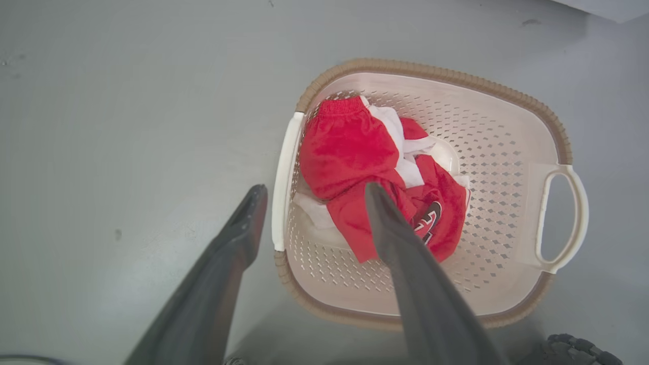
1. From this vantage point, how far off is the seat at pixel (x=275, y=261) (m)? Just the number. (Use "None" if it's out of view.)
None
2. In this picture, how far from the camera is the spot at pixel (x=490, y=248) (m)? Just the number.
0.337
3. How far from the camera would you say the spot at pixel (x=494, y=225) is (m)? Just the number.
0.341
